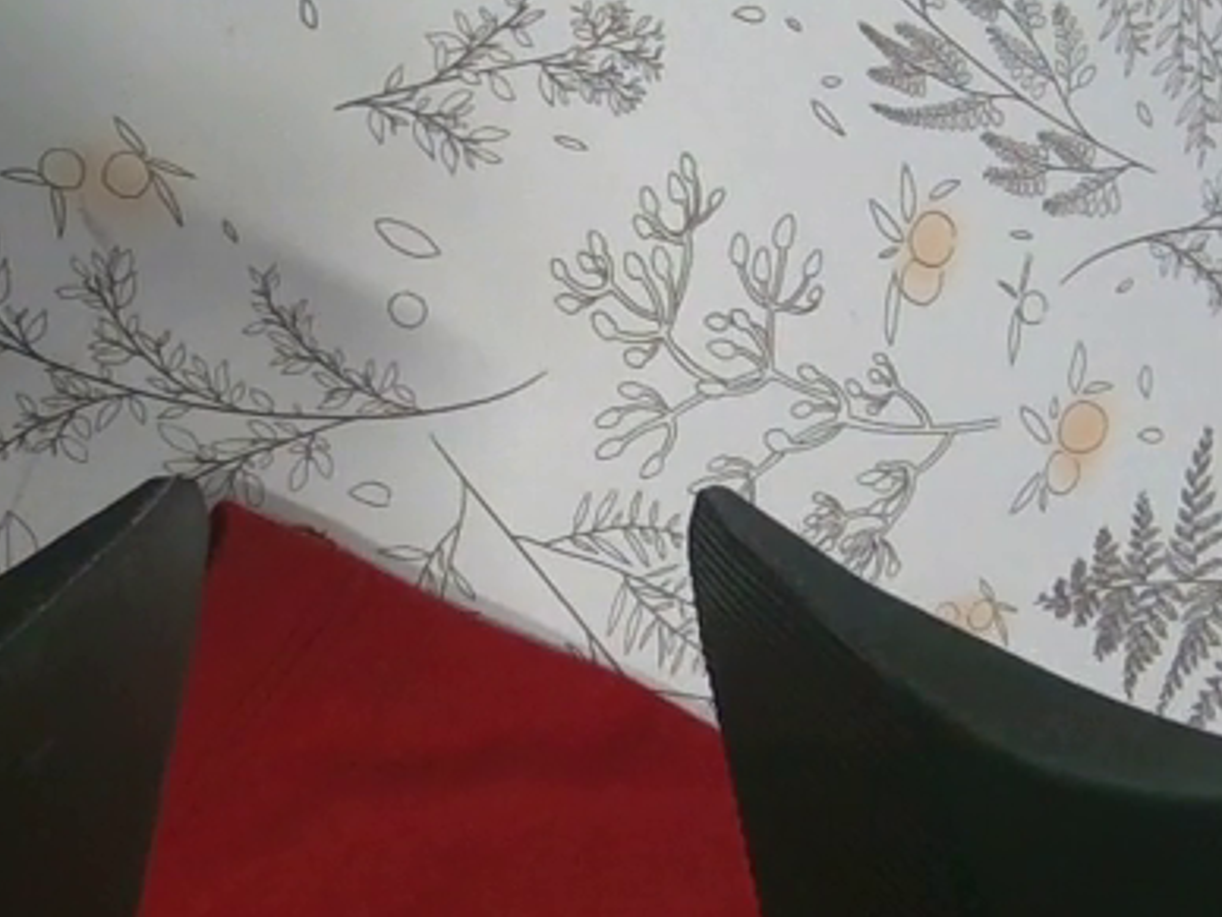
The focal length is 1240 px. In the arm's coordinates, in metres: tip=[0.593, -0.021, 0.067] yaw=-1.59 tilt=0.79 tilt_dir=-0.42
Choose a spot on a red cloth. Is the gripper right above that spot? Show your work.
Red cloth: pixel (448, 868)
Going straight down, the gripper lands at: (325, 425)
Gap right in the image ≈ 0.022 m
Gap up in the image ≈ -0.082 m
Image right, in the arm's axes = (cos(yaw), sin(yaw)) = (cos(-1.59), sin(-1.59)) = (-0.019, -1.000)
Image up, in the arm's axes = (-sin(yaw), cos(yaw)) = (1.000, -0.019)
Move = gap right × image right + gap up × image up = 0.022 × (-0.019, -1.000) + (-0.082) × (1.000, -0.019) = (-0.082, -0.020) m
Goal = tip + move = (0.593, -0.021) + (-0.082, -0.020) = (0.511, -0.041) m
Length of the move = √((-0.082)² + (-0.020)²) = 0.084 m
Lined up (within 0.02 m)? 0.084 ≥ 0.02, so no
